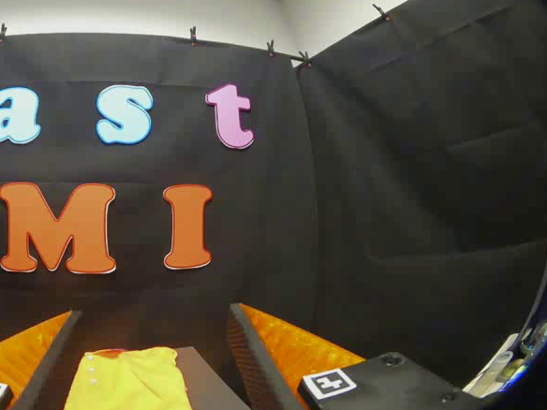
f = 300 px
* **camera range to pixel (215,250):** 1021 mm
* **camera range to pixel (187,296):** 951 mm
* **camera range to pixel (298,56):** 1396 mm
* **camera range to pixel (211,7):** 1694 mm
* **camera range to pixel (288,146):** 1241 mm
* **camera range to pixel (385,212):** 1073 mm
